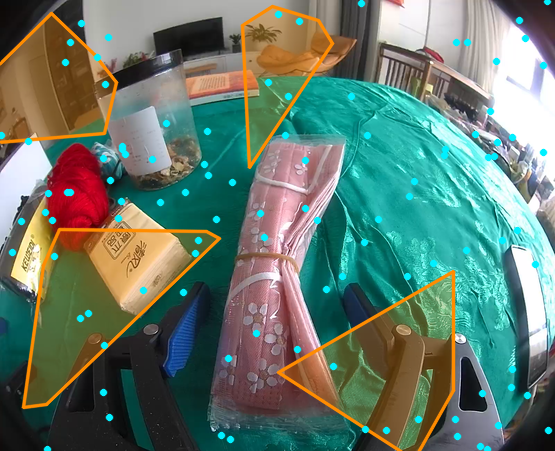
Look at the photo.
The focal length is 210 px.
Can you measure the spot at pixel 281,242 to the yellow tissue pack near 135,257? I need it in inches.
I get 3.3 inches.
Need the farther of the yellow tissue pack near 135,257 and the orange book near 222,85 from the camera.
The orange book sits farther back.
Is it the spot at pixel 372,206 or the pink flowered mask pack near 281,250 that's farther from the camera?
The spot at pixel 372,206 sits farther back.
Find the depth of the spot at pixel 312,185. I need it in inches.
It's about 4.9 inches away.
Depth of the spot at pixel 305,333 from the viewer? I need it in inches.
Approximately 3.1 inches.
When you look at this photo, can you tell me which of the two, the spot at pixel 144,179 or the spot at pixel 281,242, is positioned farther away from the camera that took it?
Farther: the spot at pixel 144,179
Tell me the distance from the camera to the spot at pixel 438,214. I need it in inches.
Around 6.2 inches.
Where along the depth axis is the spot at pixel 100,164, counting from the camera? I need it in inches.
6.4 inches.
